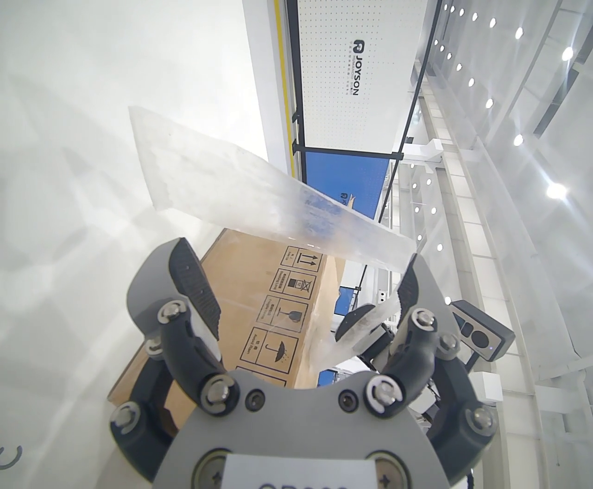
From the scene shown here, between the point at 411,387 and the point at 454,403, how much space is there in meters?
0.018

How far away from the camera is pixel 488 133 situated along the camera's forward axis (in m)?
5.130

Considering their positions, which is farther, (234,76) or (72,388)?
(234,76)

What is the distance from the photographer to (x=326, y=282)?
11.12 inches

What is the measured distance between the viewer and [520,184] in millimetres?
4392

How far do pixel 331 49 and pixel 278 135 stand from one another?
795mm

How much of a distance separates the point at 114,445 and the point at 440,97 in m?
9.112

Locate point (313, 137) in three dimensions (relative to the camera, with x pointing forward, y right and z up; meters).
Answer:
(2.338, 0.119, 1.142)

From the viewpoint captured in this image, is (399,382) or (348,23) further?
(348,23)

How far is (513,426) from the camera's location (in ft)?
11.877

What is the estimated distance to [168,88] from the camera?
0.200 meters

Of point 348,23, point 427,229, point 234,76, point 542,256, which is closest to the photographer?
point 234,76

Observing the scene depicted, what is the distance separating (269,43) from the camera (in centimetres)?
153.4

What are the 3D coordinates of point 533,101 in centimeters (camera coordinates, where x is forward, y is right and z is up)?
(385.7, 455.0, 285.0)

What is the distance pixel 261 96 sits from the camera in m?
1.588

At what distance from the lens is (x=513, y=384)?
4.016 m

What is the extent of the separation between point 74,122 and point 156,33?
111mm

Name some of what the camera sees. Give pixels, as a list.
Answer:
- clear plastic strip [222,184]
